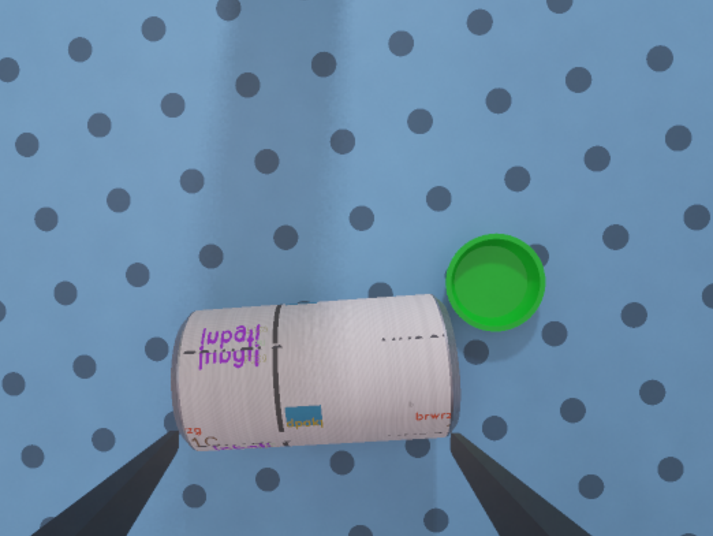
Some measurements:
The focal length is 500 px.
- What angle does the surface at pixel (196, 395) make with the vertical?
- 89°.
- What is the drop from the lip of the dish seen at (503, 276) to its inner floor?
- 8 mm.
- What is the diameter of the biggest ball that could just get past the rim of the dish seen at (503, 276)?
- 45 mm.
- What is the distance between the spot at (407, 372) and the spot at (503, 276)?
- 93 mm.
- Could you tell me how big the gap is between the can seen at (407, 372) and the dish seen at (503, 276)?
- 10 mm.
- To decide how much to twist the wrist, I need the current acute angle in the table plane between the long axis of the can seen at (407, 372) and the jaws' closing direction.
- 5°.
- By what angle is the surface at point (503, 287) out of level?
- 0°.
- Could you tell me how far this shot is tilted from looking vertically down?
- 2°.
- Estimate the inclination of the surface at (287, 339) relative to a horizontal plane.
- 38°.
